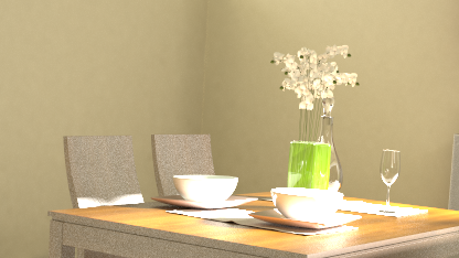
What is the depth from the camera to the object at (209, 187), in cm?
348.8
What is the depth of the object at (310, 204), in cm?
313.9
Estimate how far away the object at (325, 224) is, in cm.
314.3
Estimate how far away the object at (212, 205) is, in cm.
349.0
